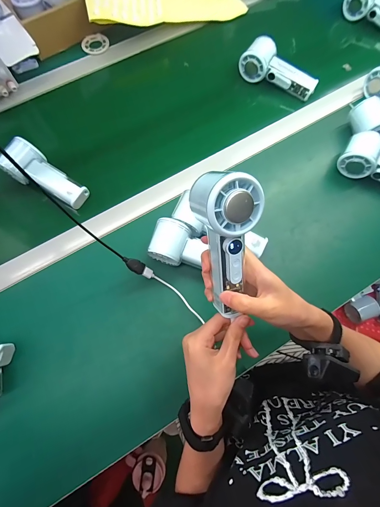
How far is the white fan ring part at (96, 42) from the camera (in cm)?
56.0
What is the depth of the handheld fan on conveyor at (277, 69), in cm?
51.7
